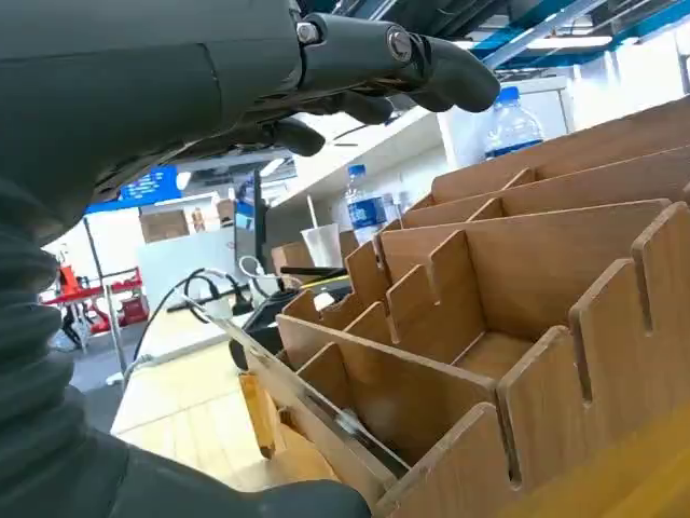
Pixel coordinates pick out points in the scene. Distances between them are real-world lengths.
Judging from the image, how far is pixel column 546, row 409 from pixel column 367, row 188? Roughly is fine. Answer in a sentence.
Answer: distance from pixel column 546, row 409 to pixel column 367, row 188 is roughly 29 inches
Depth of pixel column 367, row 188 from the viewer? Roughly is fine. Answer in a sentence.
Answer: From the viewpoint of this photo, pixel column 367, row 188 is 33 inches away.
What's the distance to pixel column 437, row 292 from the camera position? Roughly is fine. Answer in a sentence.
Answer: Pixel column 437, row 292 lies at roughly 8 inches from the camera.
